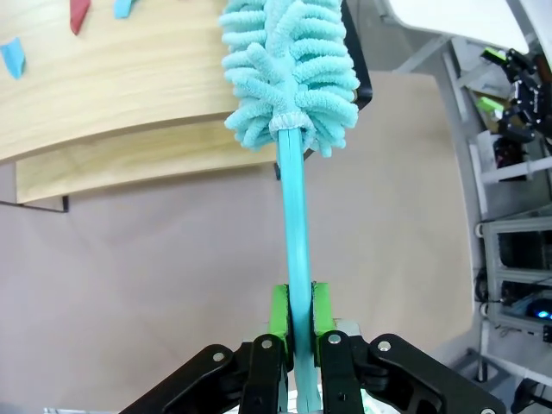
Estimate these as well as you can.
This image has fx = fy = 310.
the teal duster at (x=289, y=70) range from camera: 12.8 centimeters.
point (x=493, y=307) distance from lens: 157.8 centimeters.
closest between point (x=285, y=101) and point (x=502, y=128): Point (x=285, y=101).
